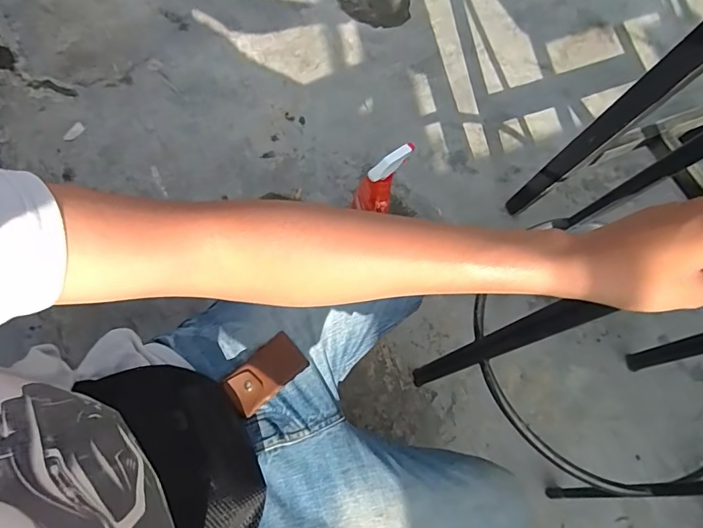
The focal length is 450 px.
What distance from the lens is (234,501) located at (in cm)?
41.7

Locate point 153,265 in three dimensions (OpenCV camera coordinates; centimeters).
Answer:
(-12.0, 0.1, 26.3)

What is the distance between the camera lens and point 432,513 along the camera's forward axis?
523mm

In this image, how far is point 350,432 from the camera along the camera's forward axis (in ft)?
1.738

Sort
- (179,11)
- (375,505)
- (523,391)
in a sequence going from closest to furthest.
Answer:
1. (375,505)
2. (523,391)
3. (179,11)

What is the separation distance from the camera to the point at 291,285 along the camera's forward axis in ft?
1.024

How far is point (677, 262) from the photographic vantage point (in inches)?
11.79

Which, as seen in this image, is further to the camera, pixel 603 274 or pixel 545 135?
pixel 545 135

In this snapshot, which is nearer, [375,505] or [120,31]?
[375,505]

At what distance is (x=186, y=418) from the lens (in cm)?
44.7

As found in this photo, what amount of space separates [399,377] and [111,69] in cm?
99.5

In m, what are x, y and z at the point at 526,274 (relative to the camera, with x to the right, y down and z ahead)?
(0.117, 0.007, 0.309)

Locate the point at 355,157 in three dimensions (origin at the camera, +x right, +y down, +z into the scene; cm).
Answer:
(0.8, -24.6, 103.6)

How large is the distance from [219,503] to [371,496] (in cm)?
17.9

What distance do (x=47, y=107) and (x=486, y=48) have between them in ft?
3.603

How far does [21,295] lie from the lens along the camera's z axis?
23.1 cm

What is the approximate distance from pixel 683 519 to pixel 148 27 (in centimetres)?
157.5

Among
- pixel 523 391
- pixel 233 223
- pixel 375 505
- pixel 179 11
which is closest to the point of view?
pixel 233 223

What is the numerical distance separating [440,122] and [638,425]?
0.762m

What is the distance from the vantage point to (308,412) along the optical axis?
1.693 feet

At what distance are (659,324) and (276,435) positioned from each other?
0.848 m

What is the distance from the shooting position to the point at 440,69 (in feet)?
3.799

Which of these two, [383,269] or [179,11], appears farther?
[179,11]
